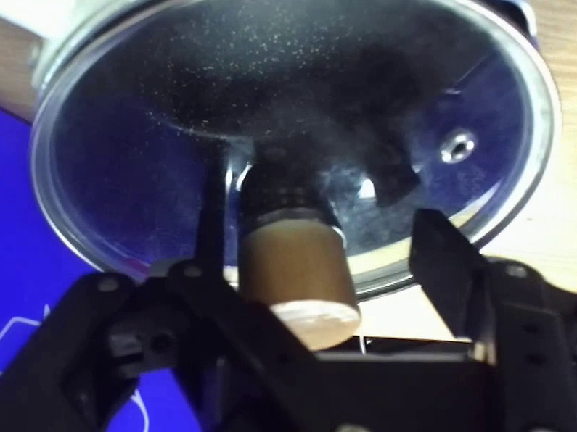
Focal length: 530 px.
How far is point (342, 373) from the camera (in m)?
0.092
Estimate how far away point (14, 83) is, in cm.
26.0
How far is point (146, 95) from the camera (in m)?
0.139
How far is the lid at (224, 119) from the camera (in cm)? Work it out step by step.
True size ≈ 14.6 cm
Endpoints: (42, 104), (550, 147)
Size in pixels = √((550 - 42)² + (147 - 104)²) = 510 px
Depth = focal length · true size / size in pixels = 530 · 14.6 / 510 = 15.2 cm
